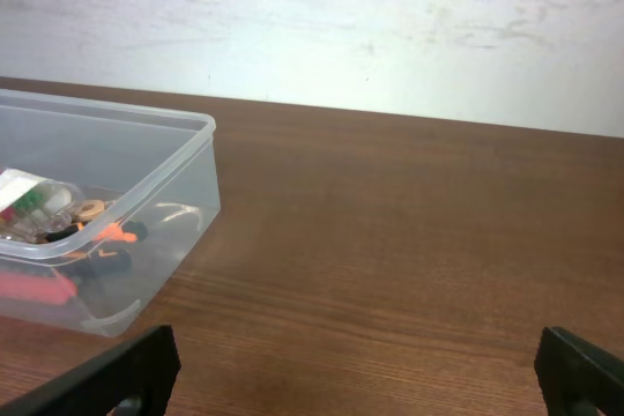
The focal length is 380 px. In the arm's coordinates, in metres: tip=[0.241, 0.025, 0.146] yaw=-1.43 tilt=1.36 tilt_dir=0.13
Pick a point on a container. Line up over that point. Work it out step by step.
Container: pixel (131, 151)
Going straight down, the gripper lands: below the image
Error right in the image ≈ -0.225 m
Error up in the image ≈ 0.282 m
Image right, in the arm's axes = (cos(yaw), sin(yaw)) = (cos(-1.43), sin(-1.43)) = (0.140, -0.990)
Image up, in the arm's axes = (-sin(yaw), cos(yaw)) = (0.990, 0.140)
Move = error right × image right + error up × image up = -0.225 × (0.140, -0.990) + 0.282 × (0.990, 0.140) = (0.248, 0.262) m
Goal = tip + move = (0.241, 0.025) + (0.248, 0.262) = (0.489, 0.287) m
Distance to move = √(0.248² + 0.262²) = 0.361 m
Lined up to begin with (within 0.02 m)? 0.361 ≥ 0.02, so no
